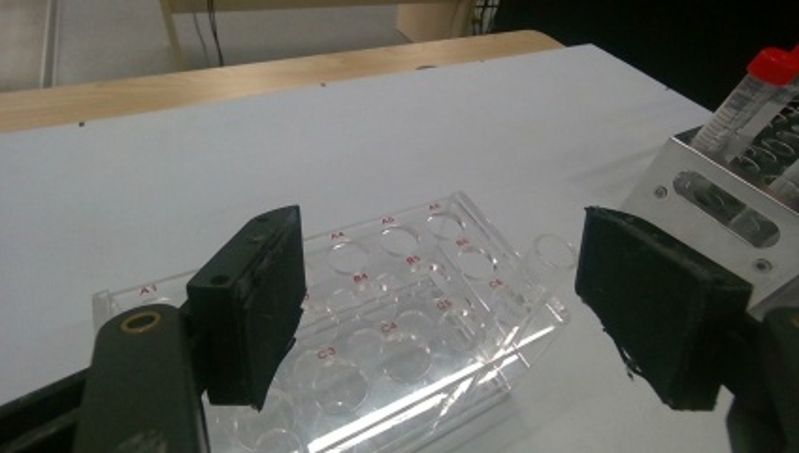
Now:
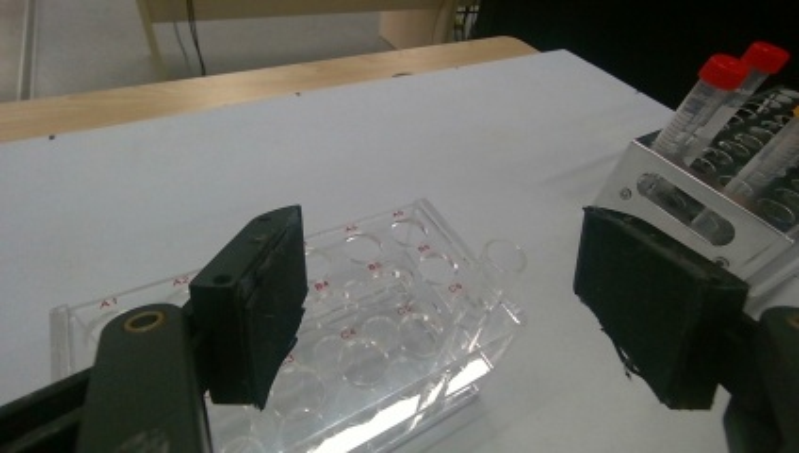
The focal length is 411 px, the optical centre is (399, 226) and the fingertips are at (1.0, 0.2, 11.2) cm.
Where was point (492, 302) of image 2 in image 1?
[534, 299]
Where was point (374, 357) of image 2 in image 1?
[407, 352]
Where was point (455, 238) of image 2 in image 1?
[493, 233]
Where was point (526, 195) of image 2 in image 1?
[556, 191]
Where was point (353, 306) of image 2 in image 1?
[386, 299]
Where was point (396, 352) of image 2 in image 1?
[434, 347]
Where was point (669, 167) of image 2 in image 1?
[710, 165]
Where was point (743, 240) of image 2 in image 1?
[788, 242]
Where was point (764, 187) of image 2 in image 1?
out of view
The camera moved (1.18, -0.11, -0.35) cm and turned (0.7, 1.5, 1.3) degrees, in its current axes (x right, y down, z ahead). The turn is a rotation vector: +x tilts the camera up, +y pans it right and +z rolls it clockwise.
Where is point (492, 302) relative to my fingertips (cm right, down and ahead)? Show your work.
Same point in image 1: (534, 299)
Lens distortion: small
With the camera's turn undone = (534, 299) rotated by (-0.7, -1.5, -1.3) degrees = (524, 301)
Disparity in x = 524 - 492 = 32 px
Pixels from centre = 524 - 399 = 125 px
Depth = (focal length × move right - pixels from centre × move ahead) / disparity = (411 × 1.18 - 125 × (-0.35)) / 32 = (484.98 - (-43.75)) / 32 = 528.73 / 32 = 16.5 cm
Right of the camera = (x - centre x) × depth / focal length = (492 - 399) × 16.5 / 411 = 3.7 cm
Down from the camera = (y - centre y) × depth / focal length = (302 - 226) × 16.5 / 411 = 3.1 cm
Offset = (right, down, depth) - fingertips = (3.7, 3.1, 16.5) - (1.0, 0.2, 11.2) = (2.7, 2.9, 5.3) cm
Between the fingers? no
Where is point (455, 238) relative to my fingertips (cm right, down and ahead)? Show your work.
Same point in image 1: (493, 233)
Lens distortion: small
With the camera's turn undone = (493, 233) rotated by (-0.7, -1.5, -1.3) degrees = (482, 236)
Disparity in x = 482 - 455 = 27 px
Pixels from centre = 482 - 399 = 83 px
Depth = (focal length × move right - pixels from centre × move ahead) / disparity = (411 × 1.18 - 83 × (-0.35)) / 27 = (484.98 - (-29.05)) / 27 = 514.03 / 27 = 19.0 cm
Right of the camera = (x - centre x) × depth / focal length = (455 - 399) × 19.0 / 411 = 2.6 cm
Down from the camera = (y - centre y) × depth / focal length = (238 - 226) × 19.0 / 411 = 0.6 cm
Offset = (right, down, depth) - fingertips = (2.6, 0.6, 19.0) - (1.0, 0.2, 11.2) = (1.6, 0.4, 7.8) cm
Between the fingers? no
